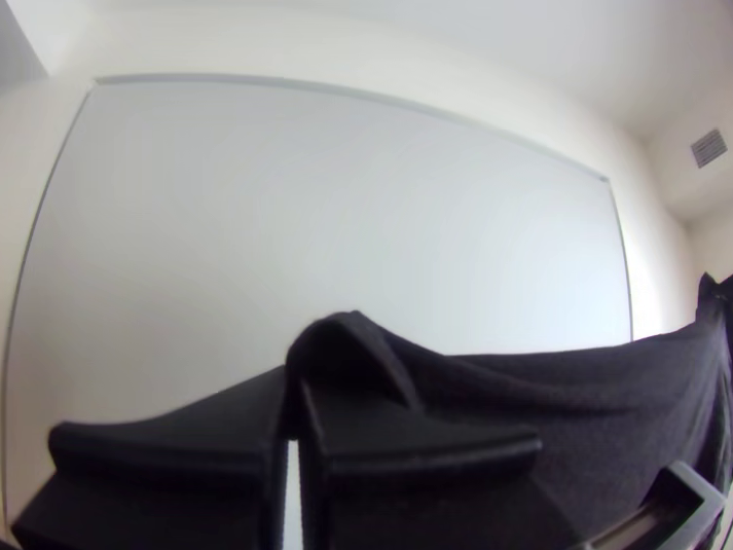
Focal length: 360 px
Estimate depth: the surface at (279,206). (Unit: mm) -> The depth is 780 millimeters.
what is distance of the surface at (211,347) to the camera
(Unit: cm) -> The depth is 66.0 centimeters.
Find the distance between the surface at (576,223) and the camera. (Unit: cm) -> 105.1 centimeters, roughly.
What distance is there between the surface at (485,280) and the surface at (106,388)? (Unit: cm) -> I'd say 92.7 centimeters.
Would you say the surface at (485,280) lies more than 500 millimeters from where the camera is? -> yep
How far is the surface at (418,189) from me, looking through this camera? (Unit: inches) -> About 35.1 inches from the camera.
